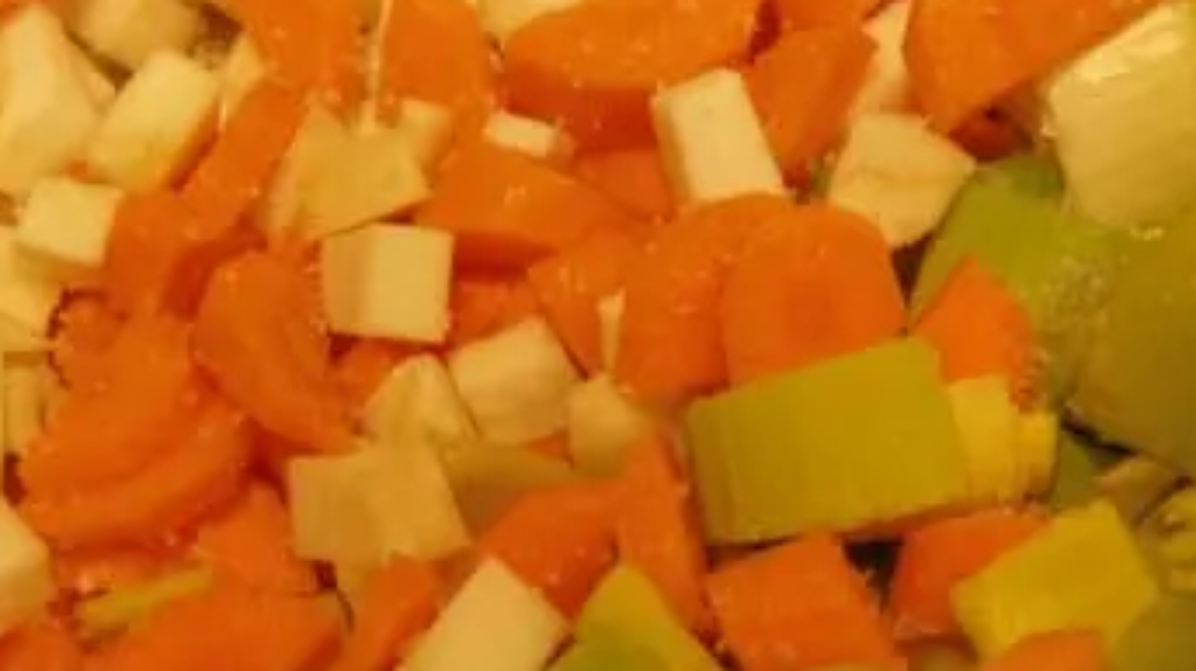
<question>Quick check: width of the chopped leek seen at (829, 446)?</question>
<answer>1.2 cm</answer>
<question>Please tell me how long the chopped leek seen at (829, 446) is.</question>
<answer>1.9 cm</answer>
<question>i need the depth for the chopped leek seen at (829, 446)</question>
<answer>29.3 cm</answer>
